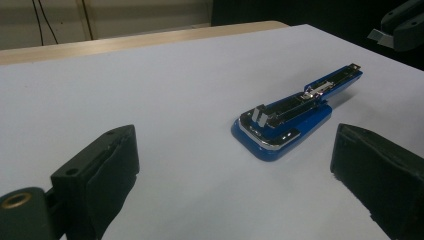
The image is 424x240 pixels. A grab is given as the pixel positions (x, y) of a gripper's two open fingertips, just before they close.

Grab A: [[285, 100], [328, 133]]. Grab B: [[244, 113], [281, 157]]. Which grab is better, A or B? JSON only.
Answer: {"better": "A", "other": "off_balance"}

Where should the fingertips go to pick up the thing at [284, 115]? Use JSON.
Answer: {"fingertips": [[291, 96], [333, 126]]}

